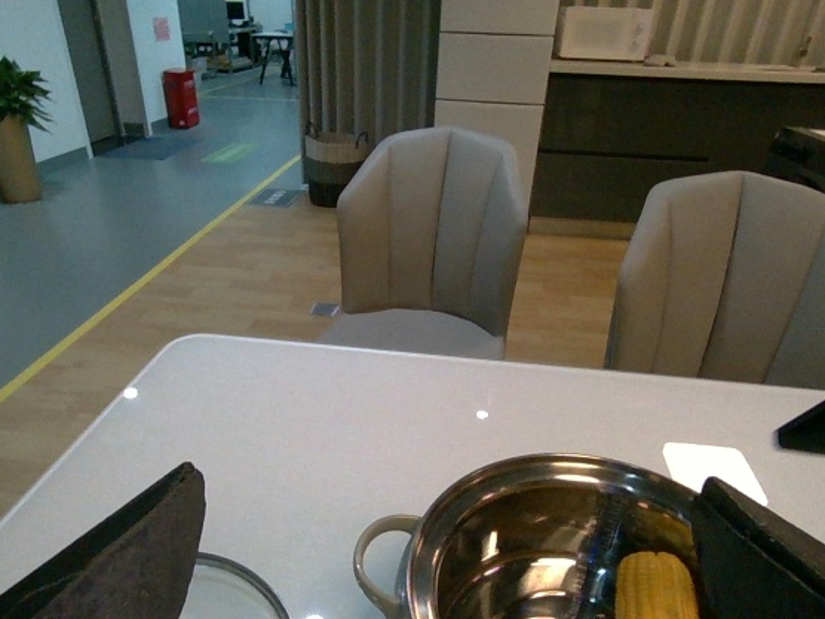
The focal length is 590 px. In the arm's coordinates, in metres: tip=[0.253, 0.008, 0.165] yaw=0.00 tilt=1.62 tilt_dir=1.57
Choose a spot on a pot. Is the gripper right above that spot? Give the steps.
Pot: at (500, 607)
Spot straight below the gripper: below the picture
Error right in the picture ≈ 0.075 m
Error up in the picture ≈ 0.216 m
Picture right, in the arm's axes = (cos(yaw), sin(yaw)) = (cos(0.00), sin(0.00)) = (1.000, 0.000)
Picture up, in the arm's axes = (-sin(yaw), cos(yaw)) = (0.000, 1.000)
Move = error right × picture right + error up × picture up = 0.075 × (1.000, 0.000) + 0.216 × (0.000, 1.000) = (0.075, 0.216) m
New position = tip + move = (0.253, 0.008) + (0.075, 0.216) = (0.328, 0.224) m
Length of the move = √(0.075² + 0.216²) = 0.229 m
Lined up (within 0.02 m)? 0.229 ≥ 0.02, so no
